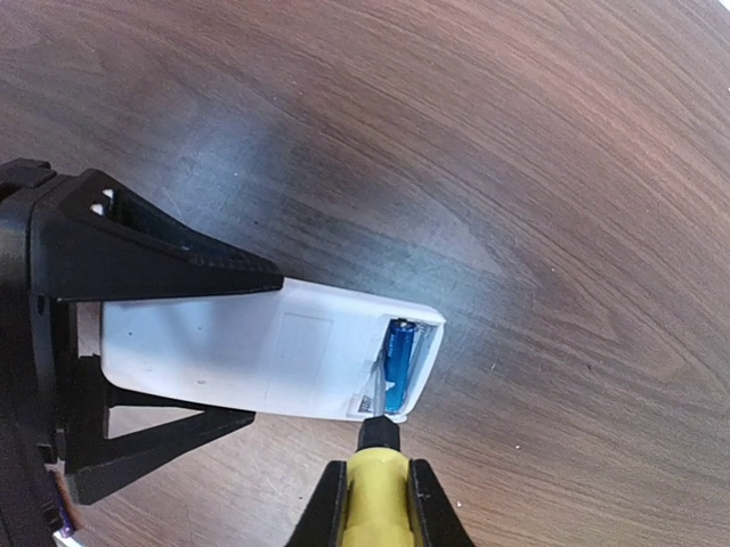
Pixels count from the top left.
i need the depth for pixel (569,298)
Give it in mm. Number only.
185

Distance of pixel (593,206) from the lens? Give it in mm. Number only.
191

In this picture, how far from the camera is pixel (74,121)? Give it in mm. Number only.
179

What's the depth of pixel (132,218) in this frame? Give it in mm. Number only.
112

